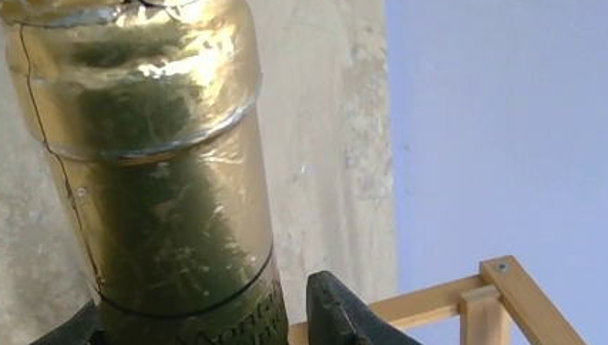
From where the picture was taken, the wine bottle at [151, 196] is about 8.9 centimetres away.
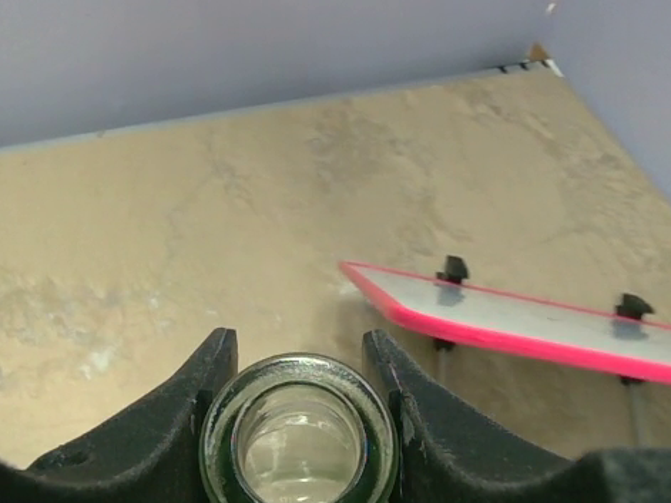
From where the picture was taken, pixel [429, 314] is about 20.4 centimetres away.
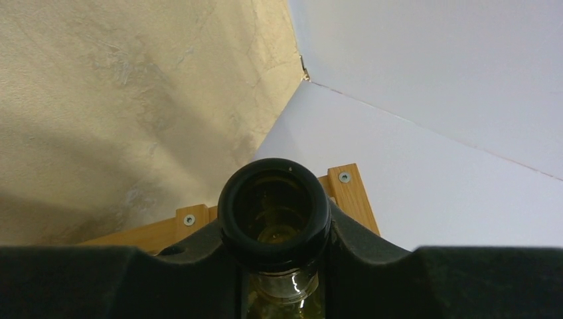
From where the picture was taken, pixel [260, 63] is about 32.3 centimetres away.
